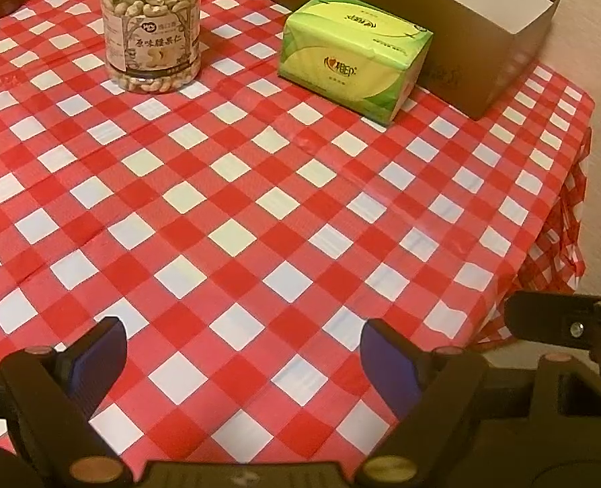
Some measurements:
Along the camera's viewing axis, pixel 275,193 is 41.8 cm out.
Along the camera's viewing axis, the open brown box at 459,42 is 49.3 cm out.
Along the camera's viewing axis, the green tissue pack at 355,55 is 45.1 cm out.
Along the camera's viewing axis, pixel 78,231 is 35.3 cm out.
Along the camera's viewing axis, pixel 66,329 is 30.4 cm out.
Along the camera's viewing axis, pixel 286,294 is 36.0 cm out.
